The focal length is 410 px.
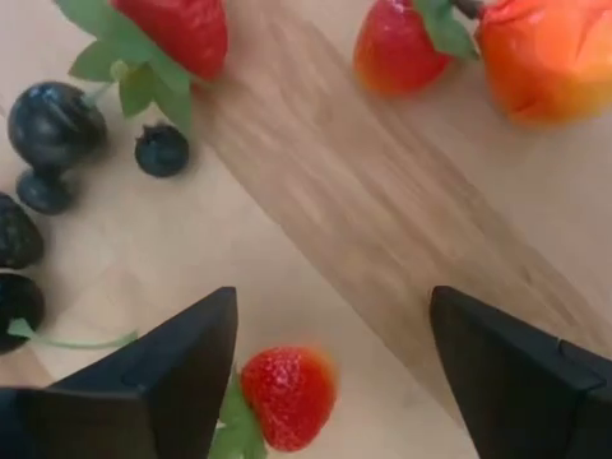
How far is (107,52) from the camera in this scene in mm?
97

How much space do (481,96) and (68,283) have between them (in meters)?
0.133

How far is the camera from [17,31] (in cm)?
13.2

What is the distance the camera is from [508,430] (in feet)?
0.244

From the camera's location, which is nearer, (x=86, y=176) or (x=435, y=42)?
(x=435, y=42)

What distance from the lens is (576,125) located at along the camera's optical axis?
0.104 meters

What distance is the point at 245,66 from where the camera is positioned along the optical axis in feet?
0.390

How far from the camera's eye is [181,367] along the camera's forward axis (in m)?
0.067

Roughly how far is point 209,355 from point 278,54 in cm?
8.4

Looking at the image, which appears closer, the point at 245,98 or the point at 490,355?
the point at 490,355

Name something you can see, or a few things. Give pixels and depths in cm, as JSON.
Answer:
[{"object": "small strawberry", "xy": [288, 395], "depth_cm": 10.2}]

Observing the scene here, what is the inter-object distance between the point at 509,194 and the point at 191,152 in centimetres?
8.8

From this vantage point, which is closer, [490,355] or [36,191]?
[490,355]

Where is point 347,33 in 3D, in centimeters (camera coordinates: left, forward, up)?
(-1.1, 11.4, 5.4)

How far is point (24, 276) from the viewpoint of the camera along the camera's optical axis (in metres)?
0.124

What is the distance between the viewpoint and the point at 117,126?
126mm

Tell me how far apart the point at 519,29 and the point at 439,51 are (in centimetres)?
1.8

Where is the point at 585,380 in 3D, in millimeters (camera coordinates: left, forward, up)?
(-42, 61, -22)
